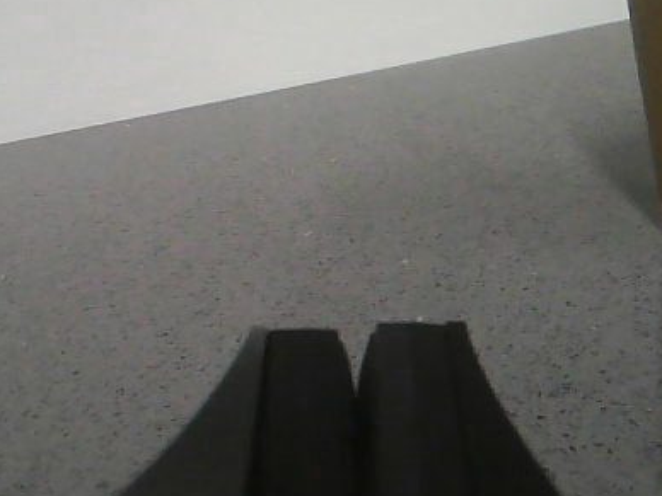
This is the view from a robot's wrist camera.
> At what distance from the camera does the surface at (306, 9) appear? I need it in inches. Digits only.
26.3
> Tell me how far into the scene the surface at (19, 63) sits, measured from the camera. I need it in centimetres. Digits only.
67.5
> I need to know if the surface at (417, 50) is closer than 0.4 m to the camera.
no
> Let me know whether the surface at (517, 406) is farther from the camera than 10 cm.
yes
